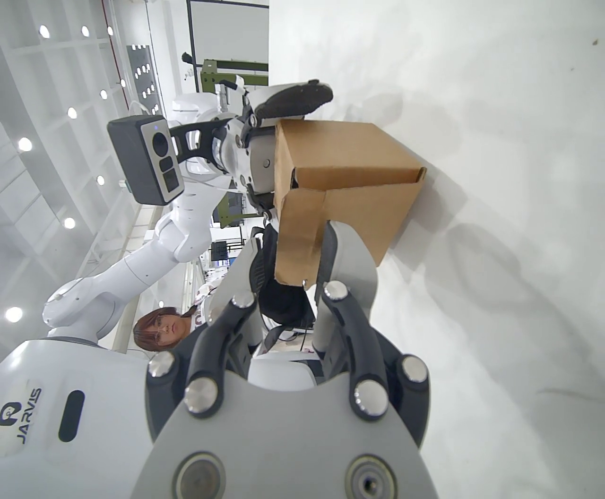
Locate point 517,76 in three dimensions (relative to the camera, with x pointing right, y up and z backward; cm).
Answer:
(9.5, 6.8, -8.6)

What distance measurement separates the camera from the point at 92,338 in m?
0.45

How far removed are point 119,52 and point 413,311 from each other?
777.3cm

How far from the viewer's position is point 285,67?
0.38m

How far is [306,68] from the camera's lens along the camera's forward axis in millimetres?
301

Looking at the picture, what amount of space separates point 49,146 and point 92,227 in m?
1.75

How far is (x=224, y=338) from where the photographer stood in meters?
0.07

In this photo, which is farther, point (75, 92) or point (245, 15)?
point (75, 92)

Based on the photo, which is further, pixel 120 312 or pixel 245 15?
pixel 245 15

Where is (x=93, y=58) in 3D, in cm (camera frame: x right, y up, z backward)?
(-449.4, 394.9, -455.9)

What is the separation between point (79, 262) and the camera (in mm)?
4386

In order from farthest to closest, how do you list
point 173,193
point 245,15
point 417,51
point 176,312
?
point 245,15 → point 176,312 → point 173,193 → point 417,51

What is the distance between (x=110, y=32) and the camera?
4.67 m

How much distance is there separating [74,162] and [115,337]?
3.54m

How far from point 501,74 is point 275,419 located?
0.517 ft

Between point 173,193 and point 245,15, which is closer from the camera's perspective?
point 173,193

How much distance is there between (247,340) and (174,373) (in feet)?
0.09

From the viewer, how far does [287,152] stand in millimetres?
135

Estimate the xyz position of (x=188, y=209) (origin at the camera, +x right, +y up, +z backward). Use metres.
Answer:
(-0.209, 0.053, -0.438)

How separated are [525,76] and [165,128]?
0.734 feet

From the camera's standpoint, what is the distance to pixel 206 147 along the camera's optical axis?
251mm

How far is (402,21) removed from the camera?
0.14m

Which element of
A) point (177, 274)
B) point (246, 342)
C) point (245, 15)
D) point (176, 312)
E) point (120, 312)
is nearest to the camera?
point (246, 342)
